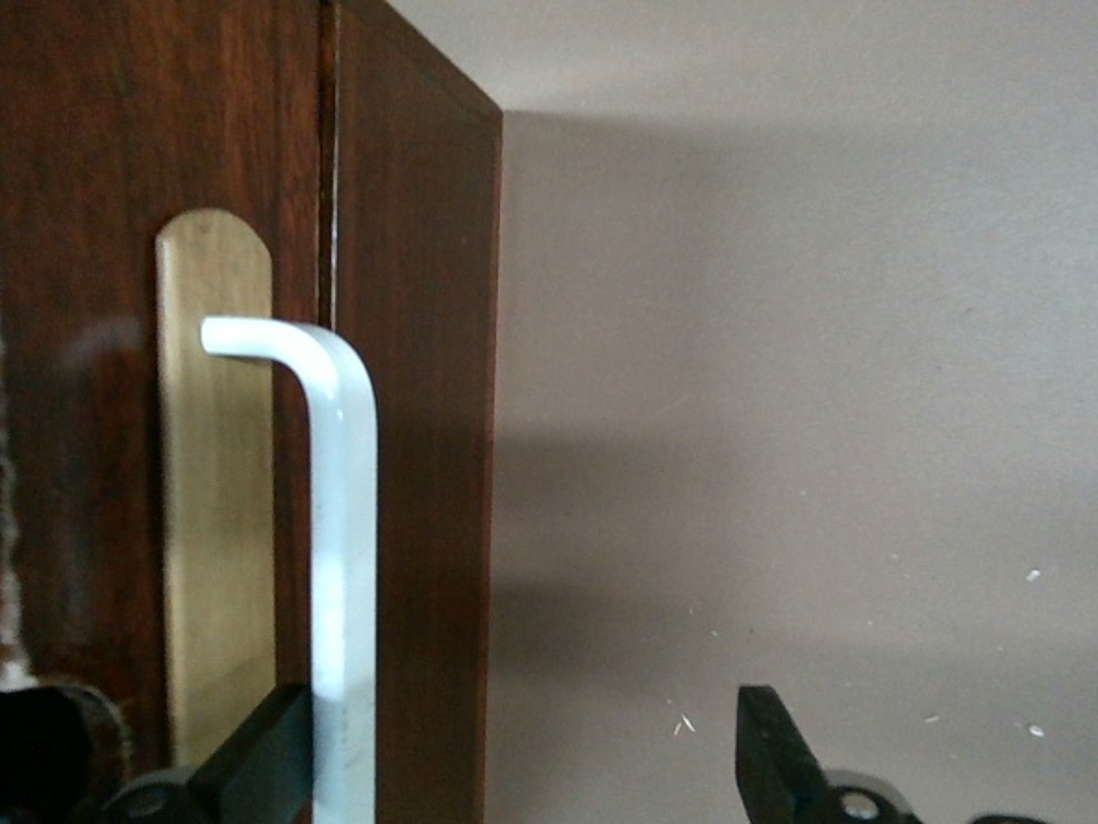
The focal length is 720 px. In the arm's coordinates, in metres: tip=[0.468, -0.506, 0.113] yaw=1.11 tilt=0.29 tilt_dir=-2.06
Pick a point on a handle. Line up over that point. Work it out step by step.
Handle: at (332, 374)
Where the gripper would land: (633, 586)
Gap right in the image ≈ -0.026 m
Gap up in the image ≈ 0.080 m
Image right, in the arm's axes = (cos(yaw), sin(yaw)) = (cos(1.11), sin(1.11)) = (0.445, 0.896)
Image up, in the arm's axes = (-sin(yaw), cos(yaw)) = (-0.896, 0.445)
Move = gap right × image right + gap up × image up = -0.026 × (0.445, 0.896) + 0.080 × (-0.896, 0.445) = (-0.083, 0.012) m
Goal = tip + move = (0.468, -0.506) + (-0.083, 0.012) = (0.385, -0.494) m
Distance to move = √((-0.083)² + 0.012²) = 0.084 m
Lined up before the move (within 0.02 m)? 0.084 ≥ 0.02, so no
